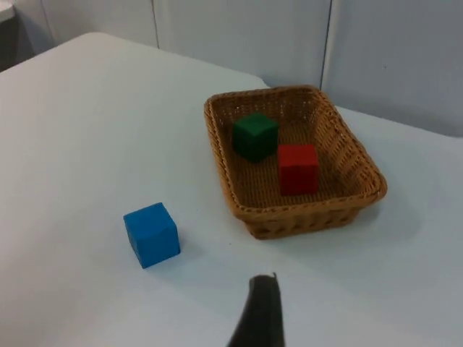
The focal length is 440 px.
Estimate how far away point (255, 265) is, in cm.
52.5
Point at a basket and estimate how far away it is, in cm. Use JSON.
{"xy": [352, 183], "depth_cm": 58.5}
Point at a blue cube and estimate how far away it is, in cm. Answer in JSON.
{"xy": [152, 229], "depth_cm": 50.8}
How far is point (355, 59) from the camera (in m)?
0.76
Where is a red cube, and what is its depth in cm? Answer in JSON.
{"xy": [298, 162], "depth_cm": 57.1}
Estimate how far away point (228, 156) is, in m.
0.65
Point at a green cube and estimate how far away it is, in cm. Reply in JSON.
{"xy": [255, 131], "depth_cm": 63.2}
